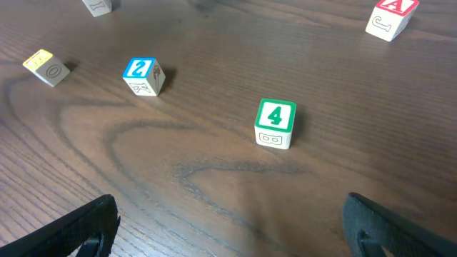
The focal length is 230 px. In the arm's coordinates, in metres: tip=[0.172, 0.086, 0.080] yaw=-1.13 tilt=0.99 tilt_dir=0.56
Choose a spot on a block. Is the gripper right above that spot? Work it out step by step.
Block: pixel (275, 118)
Going straight down, the gripper lands at: (248, 238)
Error right in the picture ~ 0.028 m
Error up in the picture ~ 0.085 m
Picture right, in the arm's axes = (cos(yaw), sin(yaw)) = (cos(-1.13), sin(-1.13)) = (0.427, -0.904)
Picture up, in the arm's axes = (-sin(yaw), cos(yaw)) = (0.904, 0.427)
Move = error right * picture right + error up * picture up = 0.028 * (0.427, -0.904) + 0.085 * (0.904, 0.427) = (0.089, 0.011) m
Target = tip + move = (0.172, 0.086) + (0.089, 0.011) = (0.261, 0.097) m
Length of the move = sqrt(0.089**2 + 0.011**2) = 0.090 m
Lined up (within 0.02 m)? 0.090 >= 0.02, so no
